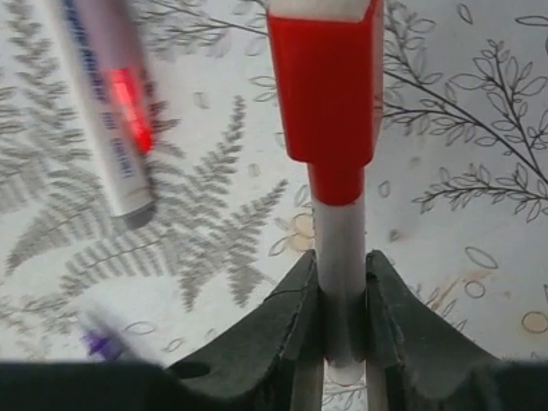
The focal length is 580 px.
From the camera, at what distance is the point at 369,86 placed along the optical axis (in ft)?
0.25

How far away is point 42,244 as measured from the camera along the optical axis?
0.21 m

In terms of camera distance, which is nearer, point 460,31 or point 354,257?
point 354,257

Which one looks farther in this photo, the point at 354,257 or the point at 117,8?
the point at 117,8

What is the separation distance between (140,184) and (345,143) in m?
0.11

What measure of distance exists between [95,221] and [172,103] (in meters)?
0.05

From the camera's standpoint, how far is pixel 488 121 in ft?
0.51

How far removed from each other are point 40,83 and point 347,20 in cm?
14.0

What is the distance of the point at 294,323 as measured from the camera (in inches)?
3.76

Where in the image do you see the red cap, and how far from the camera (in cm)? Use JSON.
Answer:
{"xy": [327, 76], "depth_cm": 7.5}

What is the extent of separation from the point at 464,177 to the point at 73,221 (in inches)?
5.06

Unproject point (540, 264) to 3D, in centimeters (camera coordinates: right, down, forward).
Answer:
(8.0, 1.8, 16.7)

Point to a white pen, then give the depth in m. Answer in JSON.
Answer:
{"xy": [342, 236], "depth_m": 0.102}

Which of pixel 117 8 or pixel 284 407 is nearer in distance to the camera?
pixel 284 407

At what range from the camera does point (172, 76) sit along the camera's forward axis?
172 millimetres

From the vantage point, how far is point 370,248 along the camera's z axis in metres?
0.18

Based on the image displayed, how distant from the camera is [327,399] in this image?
20.8cm

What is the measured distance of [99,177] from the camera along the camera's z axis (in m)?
0.18

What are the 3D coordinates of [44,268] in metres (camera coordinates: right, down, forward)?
(-0.079, 0.022, 0.214)
